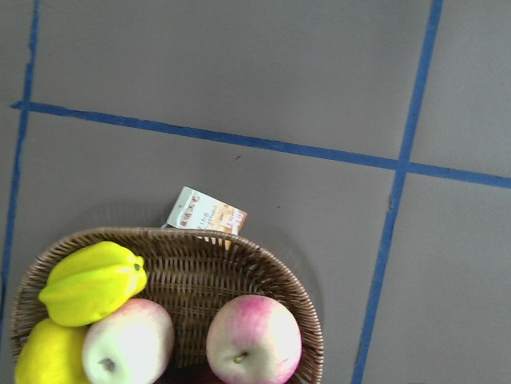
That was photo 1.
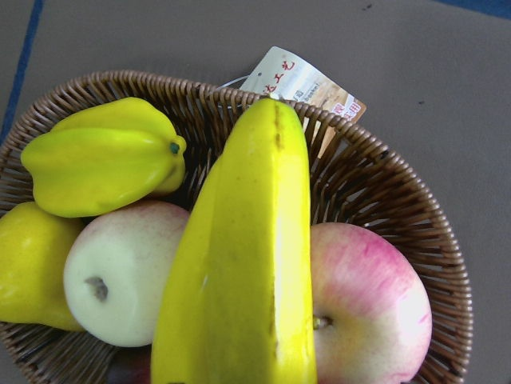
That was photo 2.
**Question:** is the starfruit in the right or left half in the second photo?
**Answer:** left

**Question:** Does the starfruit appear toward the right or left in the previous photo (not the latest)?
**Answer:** left

